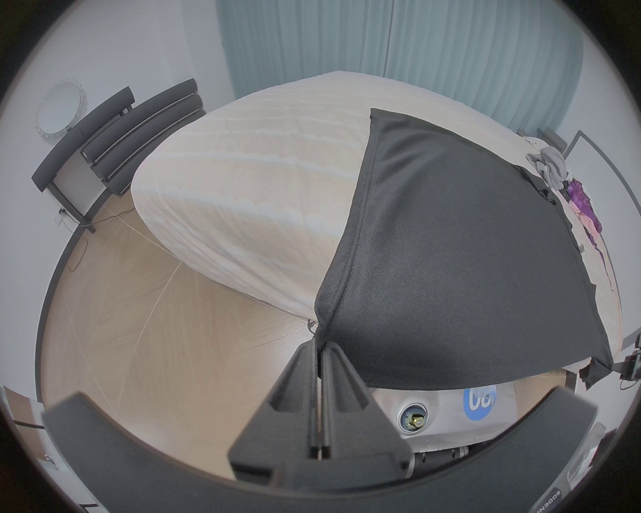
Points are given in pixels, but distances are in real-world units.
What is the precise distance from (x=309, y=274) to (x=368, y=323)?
11.0 cm

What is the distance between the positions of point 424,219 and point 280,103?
0.45 meters

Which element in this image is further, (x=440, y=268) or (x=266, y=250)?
(x=266, y=250)

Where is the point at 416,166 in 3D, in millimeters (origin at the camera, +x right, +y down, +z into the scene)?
(121, -112, 185)

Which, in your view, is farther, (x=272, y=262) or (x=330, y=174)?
(x=272, y=262)

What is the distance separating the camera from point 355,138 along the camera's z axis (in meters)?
0.24

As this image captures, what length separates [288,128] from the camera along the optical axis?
0.25m

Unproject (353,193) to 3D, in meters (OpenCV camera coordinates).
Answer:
(0.035, -0.067, 0.176)

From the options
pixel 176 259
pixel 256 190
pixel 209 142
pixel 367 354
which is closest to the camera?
pixel 367 354

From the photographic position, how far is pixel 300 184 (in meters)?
0.18

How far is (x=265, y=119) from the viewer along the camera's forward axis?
11.14 inches

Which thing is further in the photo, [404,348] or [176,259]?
[176,259]

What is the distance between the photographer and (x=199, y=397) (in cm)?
38.1

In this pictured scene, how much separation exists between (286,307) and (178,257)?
0.32 meters

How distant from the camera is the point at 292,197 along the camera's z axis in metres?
0.18

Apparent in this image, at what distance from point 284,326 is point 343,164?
45.9 cm

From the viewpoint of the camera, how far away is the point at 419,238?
0.457ft

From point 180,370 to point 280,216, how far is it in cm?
65.1

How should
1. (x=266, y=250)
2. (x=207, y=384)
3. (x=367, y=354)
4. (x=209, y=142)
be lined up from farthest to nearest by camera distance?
(x=207, y=384) > (x=209, y=142) > (x=266, y=250) > (x=367, y=354)

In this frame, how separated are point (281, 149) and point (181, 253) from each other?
1.134 ft

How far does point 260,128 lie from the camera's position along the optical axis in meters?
0.26

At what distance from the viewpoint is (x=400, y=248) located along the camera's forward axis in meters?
0.14

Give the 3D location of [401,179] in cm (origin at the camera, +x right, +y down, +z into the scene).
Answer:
(9.0, -8.4, 17.0)
